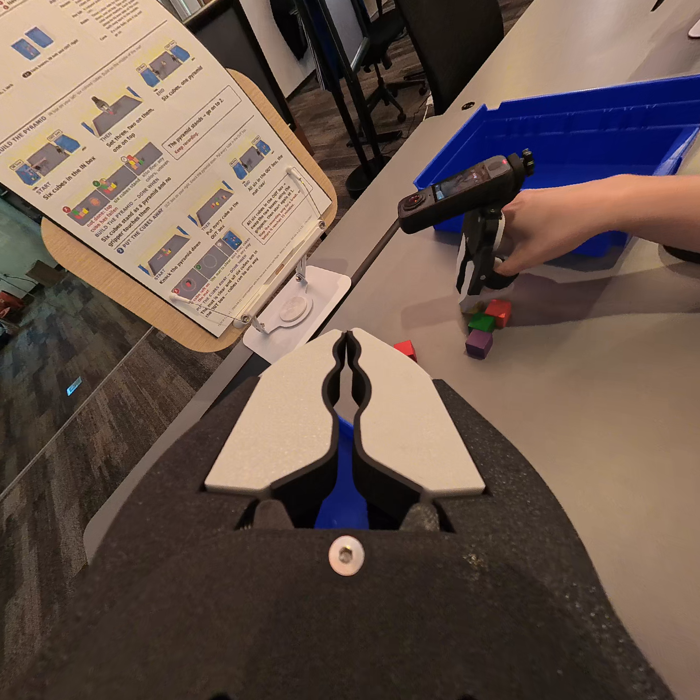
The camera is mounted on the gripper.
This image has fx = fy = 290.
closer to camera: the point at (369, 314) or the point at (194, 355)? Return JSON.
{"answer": "point at (369, 314)"}
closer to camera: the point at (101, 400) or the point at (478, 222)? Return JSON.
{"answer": "point at (478, 222)"}
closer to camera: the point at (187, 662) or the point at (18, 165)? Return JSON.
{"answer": "point at (187, 662)"}
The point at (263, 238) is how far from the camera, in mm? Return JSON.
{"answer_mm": 428}
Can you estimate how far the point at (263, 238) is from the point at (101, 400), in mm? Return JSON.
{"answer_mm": 2581}
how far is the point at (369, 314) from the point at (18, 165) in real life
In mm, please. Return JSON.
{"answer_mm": 448}
